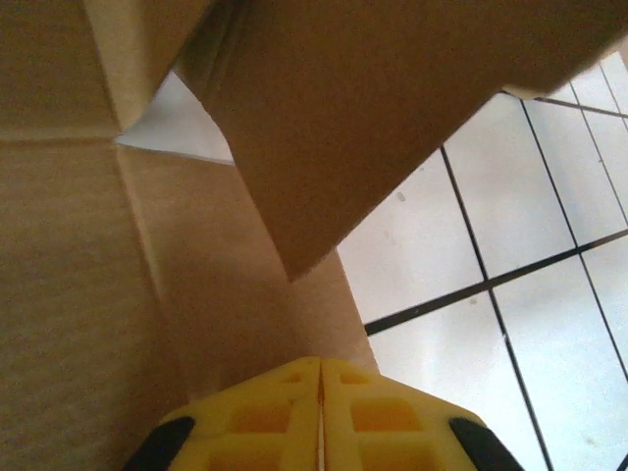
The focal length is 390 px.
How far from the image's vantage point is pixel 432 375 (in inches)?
5.09

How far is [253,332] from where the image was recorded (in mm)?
98

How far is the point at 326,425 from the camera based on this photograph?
6.3 centimetres

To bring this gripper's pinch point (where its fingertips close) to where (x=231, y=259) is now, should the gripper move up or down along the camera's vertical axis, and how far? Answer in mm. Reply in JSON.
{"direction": "up", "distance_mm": 29}

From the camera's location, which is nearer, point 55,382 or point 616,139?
point 55,382

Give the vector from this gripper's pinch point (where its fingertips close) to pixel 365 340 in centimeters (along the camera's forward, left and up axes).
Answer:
(2.3, -1.5, 0.3)

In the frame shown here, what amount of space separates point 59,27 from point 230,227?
6.1 centimetres

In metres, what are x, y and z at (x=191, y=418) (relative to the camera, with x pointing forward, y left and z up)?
(0.065, 0.020, -0.030)

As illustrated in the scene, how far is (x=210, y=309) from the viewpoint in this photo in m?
0.094

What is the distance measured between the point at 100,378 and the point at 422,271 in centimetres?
10.6

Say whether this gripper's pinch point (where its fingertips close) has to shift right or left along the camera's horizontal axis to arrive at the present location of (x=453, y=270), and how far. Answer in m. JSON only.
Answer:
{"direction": "right", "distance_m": 0.054}

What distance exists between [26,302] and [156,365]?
2.8cm

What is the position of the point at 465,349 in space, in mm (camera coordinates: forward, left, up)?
(142, -56, -41)

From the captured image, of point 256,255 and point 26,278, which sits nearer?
point 26,278

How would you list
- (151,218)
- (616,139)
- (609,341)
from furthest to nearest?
1. (616,139)
2. (609,341)
3. (151,218)

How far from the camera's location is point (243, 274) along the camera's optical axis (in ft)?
0.332

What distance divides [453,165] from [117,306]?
14.6cm

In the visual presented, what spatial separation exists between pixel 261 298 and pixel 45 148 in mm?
60

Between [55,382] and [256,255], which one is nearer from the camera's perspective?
[55,382]

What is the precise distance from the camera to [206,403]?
0.070 m

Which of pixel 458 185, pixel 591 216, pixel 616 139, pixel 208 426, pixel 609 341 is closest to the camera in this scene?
pixel 208 426

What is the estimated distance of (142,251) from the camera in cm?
8.9

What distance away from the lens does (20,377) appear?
0.070 metres

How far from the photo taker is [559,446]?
0.158 m

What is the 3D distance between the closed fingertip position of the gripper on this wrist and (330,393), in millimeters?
21

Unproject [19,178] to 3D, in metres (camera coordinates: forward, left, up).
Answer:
(0.079, 0.060, 0.012)
